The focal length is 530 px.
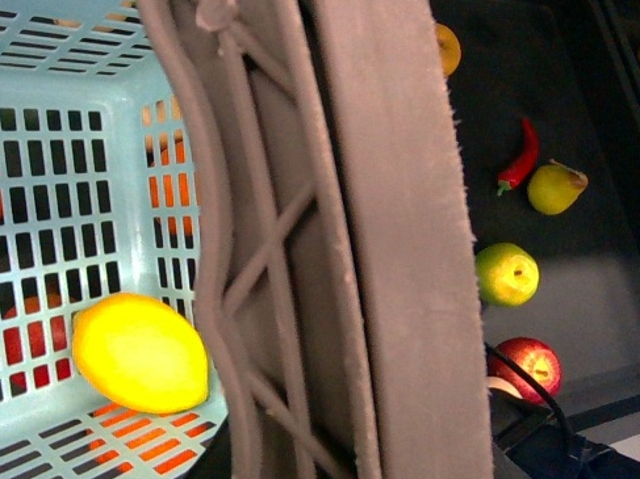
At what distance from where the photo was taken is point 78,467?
27.6 centimetres

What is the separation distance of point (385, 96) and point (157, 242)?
30.5cm

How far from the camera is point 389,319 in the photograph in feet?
0.235

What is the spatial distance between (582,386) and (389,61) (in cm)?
77.4

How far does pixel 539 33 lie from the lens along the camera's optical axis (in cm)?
91.7

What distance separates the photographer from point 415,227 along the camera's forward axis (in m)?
0.074

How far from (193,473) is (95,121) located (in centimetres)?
31.6

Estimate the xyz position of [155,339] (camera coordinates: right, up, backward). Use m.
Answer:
(-0.100, -0.061, -0.313)

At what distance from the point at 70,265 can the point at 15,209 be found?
0.049 meters

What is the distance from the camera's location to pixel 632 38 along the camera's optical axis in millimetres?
969

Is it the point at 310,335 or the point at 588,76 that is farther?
the point at 588,76

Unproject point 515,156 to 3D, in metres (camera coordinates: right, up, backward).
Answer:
(0.294, 0.125, -0.809)

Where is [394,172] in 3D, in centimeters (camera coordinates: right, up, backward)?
(1.0, 0.9, -7.2)

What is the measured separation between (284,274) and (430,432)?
29mm

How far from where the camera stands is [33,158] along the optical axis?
33.2cm

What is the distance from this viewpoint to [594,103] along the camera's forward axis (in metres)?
0.901

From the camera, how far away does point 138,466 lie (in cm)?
27.5

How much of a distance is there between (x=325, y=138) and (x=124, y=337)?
276 millimetres

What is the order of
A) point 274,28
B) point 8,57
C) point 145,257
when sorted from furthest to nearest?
point 145,257 → point 8,57 → point 274,28

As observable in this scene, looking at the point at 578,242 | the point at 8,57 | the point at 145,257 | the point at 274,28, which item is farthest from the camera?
the point at 578,242

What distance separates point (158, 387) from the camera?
1.019ft

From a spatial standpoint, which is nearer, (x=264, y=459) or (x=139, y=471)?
(x=264, y=459)

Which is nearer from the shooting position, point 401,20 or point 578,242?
point 401,20
